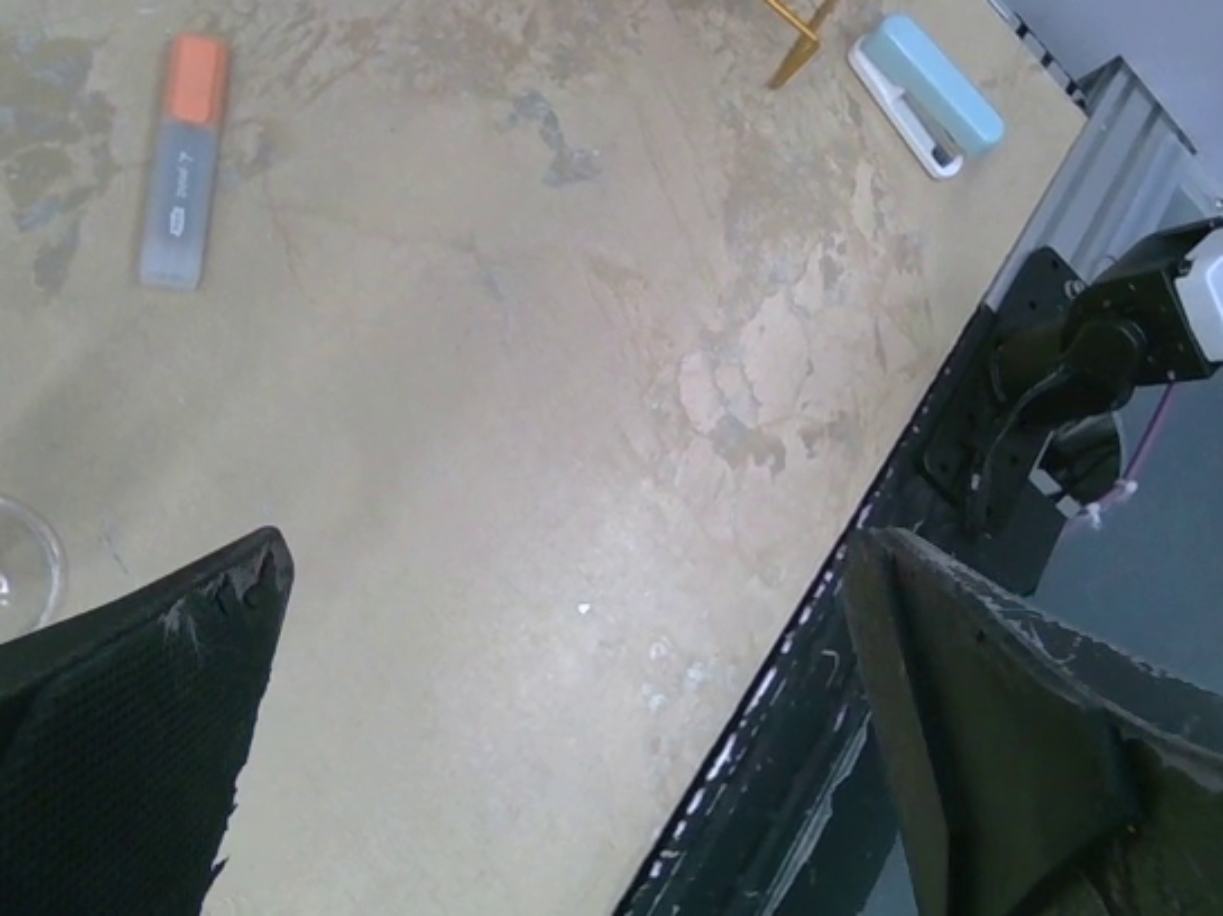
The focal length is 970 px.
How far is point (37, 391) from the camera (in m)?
0.39
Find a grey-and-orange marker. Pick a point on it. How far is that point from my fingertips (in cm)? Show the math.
Where the fingertips would meet: pixel (587, 550), depth ~ 14.8 cm
Grey-and-orange marker: pixel (198, 52), depth ~ 42.4 cm
Forward = object depth - fingertip depth = 42.4 - 14.8 = 27.6 cm
Right of the fingertips ~ -18.7 cm
Down from the fingertips ~ -17.2 cm
Total distance = sqrt(forward**2 + right**2 + down**2) = sqrt(27.6**2 + (-18.7)**2 + (-17.2)**2) = 37.5 cm
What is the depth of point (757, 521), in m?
0.52
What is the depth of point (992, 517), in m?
0.58
